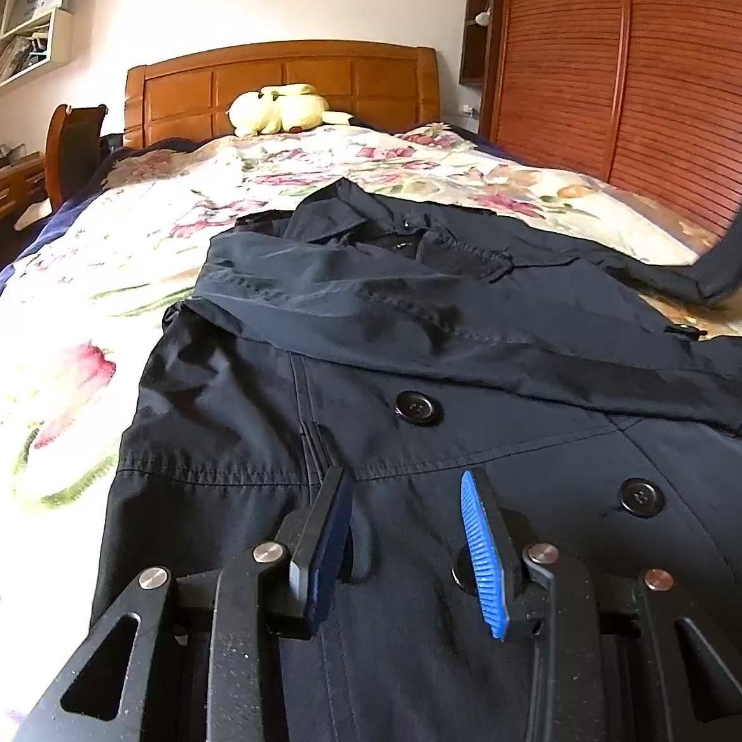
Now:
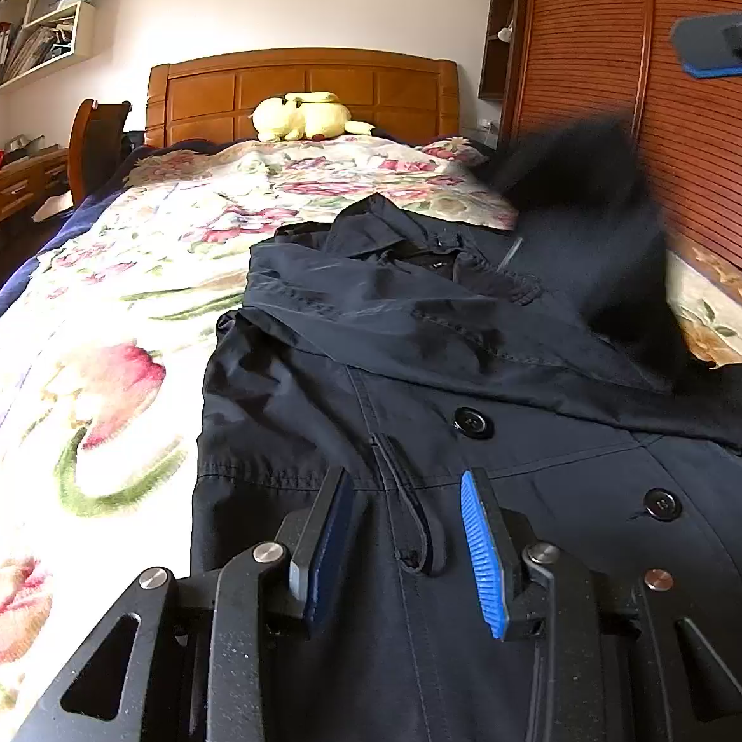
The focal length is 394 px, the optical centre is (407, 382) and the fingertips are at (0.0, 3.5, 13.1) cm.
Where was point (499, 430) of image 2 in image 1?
[448, 415]
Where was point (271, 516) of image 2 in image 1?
[186, 512]
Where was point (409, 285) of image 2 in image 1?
[364, 266]
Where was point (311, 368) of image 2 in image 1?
[254, 356]
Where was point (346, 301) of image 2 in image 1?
[295, 286]
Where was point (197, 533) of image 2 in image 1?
[108, 528]
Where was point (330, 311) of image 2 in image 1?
[278, 296]
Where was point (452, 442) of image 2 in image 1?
[392, 429]
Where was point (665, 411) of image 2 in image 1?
[647, 390]
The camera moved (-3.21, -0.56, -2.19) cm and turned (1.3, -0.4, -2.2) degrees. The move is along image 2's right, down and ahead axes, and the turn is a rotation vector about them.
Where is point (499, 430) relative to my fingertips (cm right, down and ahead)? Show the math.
Same point in image 1: (448, 415)
Lens distortion: small
With the camera's turn undone = (448, 415) rotated by (-1.3, 0.4, 2.2) degrees = (449, 426)
Disparity in x = 449 - 499 = -50 px
Pixels from centre = 449 - 407 = 42 px
Depth = (focal length · move right - pixels from centre · move ahead) / disparity = (394 · (-3.21) - 42 · (-2.19)) / (-50) = (-1264.74 - (-91.98)) / (-50) = -1172.76 / (-50) = 23.5 cm
Right of the camera = (x - centre x) · depth / focal length = (499 - 407) · 23.5 / 394 = 5.5 cm
Down from the camera = (y - centre y) · depth / focal length = (430 - 382) · 23.5 / 394 = 2.9 cm
From the fingertips = (right, down, depth) - fingertips = (5.5, 2.9, 23.5) - (0.0, 3.5, 13.1) = (5.5, -0.6, 10.4) cm
Would the fingertips close on that exact spot? no
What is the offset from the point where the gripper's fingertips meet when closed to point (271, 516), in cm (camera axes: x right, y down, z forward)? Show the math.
Same point in image 1: (186, 512)
Lens distortion: too large to triangulate
Depth by eye ≈ 15.7 cm
Right of the camera ≈ -5.9 cm
Down from the camera ≈ 5.8 cm
From the fingertips = (right, down, depth) - fingertips = (-5.9, 5.8, 15.7) - (0.0, 3.5, 13.1) = (-5.9, 2.3, 2.6) cm
Would the fingertips close on that exact spot? no
